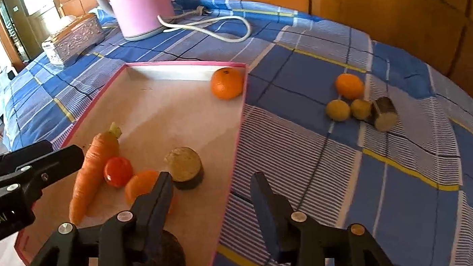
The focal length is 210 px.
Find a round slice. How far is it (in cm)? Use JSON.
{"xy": [184, 165], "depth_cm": 16.8}
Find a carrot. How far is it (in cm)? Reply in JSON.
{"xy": [104, 147], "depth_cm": 18.5}
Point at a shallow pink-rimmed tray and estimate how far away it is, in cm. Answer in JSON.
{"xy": [164, 107], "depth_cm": 25.6}
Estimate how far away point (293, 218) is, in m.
0.072
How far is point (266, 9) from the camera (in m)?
0.425
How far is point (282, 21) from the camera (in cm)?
42.0
